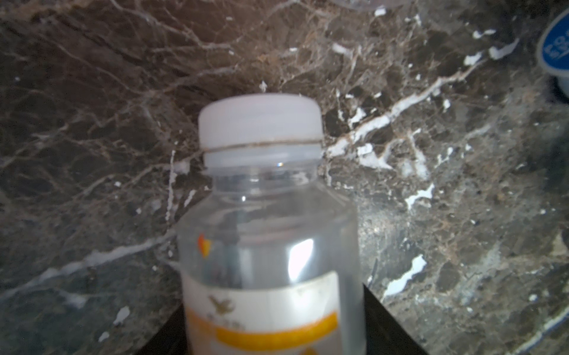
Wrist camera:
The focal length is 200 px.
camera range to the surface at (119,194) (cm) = 8.9
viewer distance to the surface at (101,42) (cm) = 8.5
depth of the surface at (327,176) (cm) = 10.3
